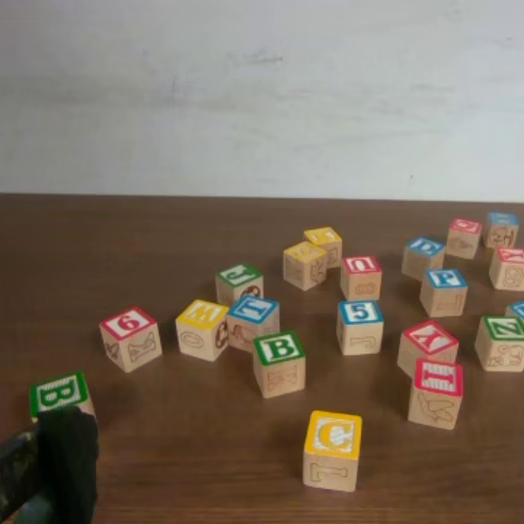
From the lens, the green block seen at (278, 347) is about 325 millimetres away.
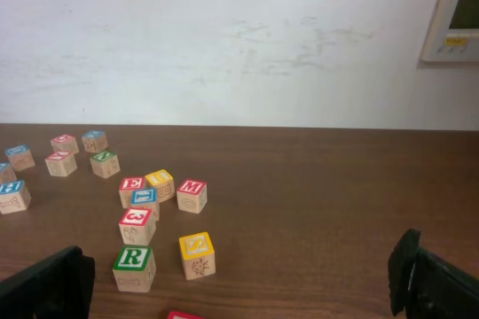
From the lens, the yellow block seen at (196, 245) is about 289 millimetres away.
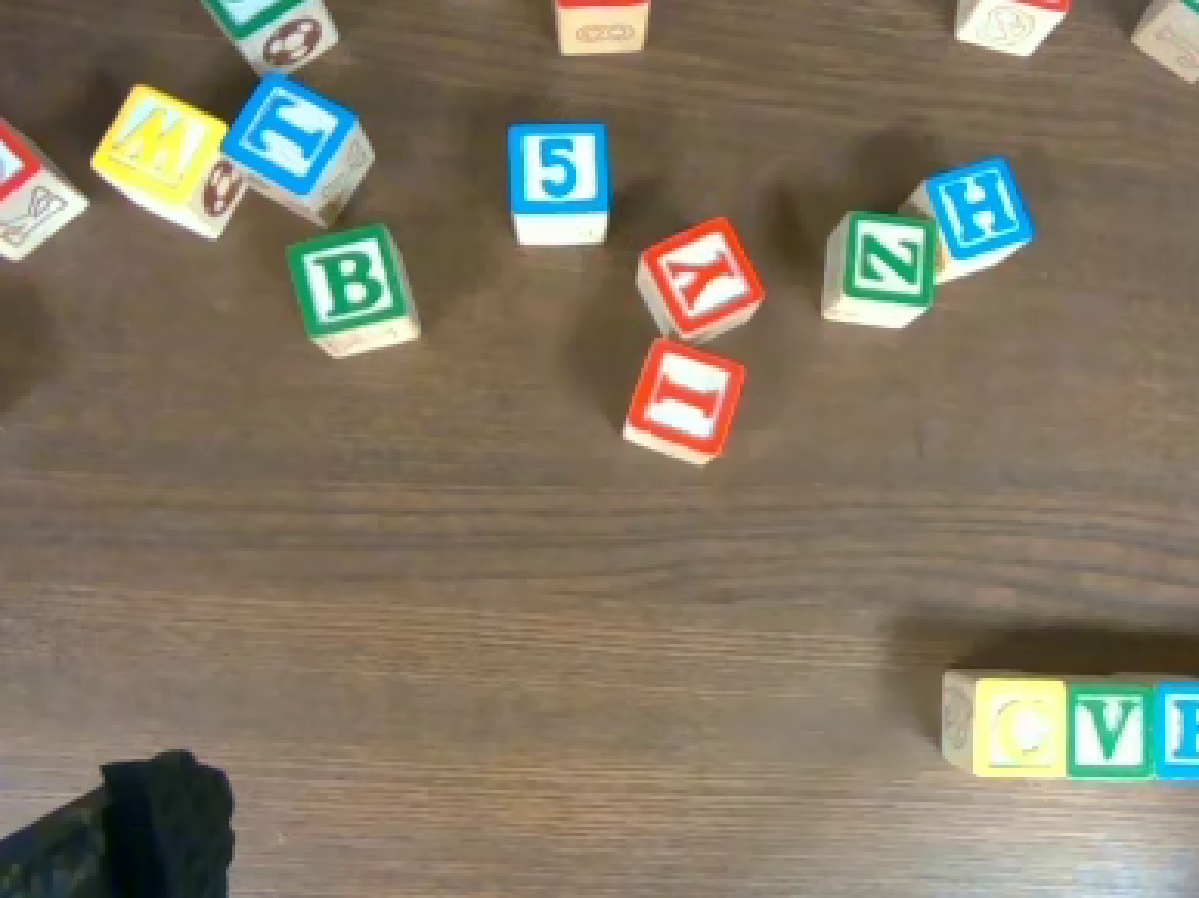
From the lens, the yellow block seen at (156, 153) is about 299 millimetres away.
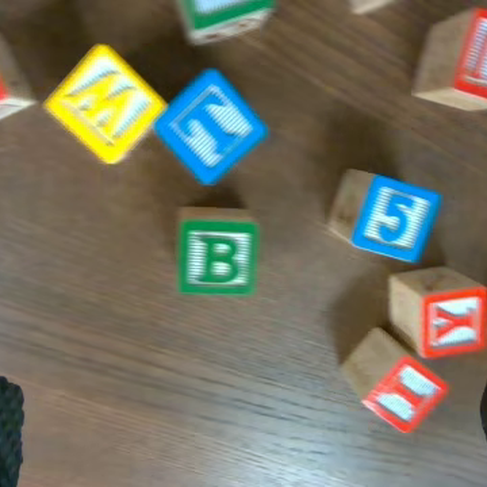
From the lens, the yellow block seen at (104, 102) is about 154 millimetres away.
